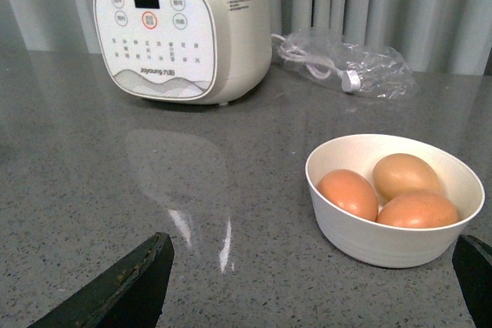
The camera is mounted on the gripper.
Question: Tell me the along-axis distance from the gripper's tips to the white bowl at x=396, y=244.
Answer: 7.6 cm

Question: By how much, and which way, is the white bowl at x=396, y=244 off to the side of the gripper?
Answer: 6.1 cm to the right

